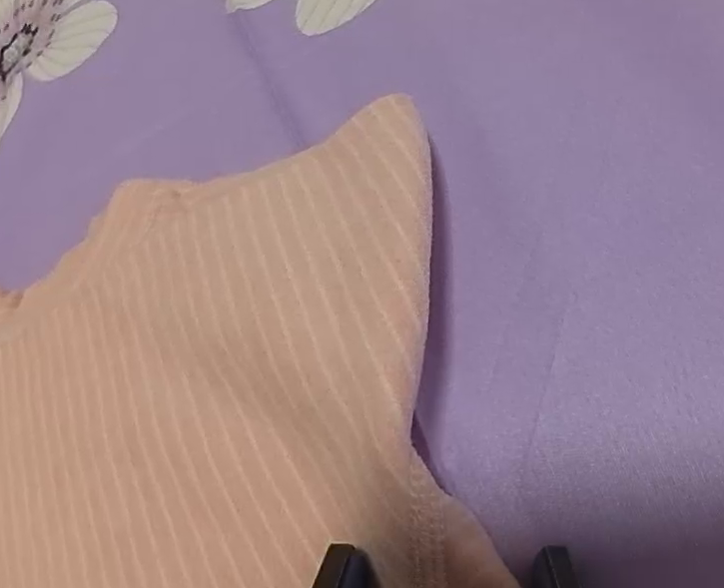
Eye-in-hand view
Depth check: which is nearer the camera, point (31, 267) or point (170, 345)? point (170, 345)
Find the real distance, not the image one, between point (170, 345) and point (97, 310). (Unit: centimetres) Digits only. 4.0
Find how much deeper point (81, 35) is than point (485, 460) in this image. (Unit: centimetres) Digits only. 24.4
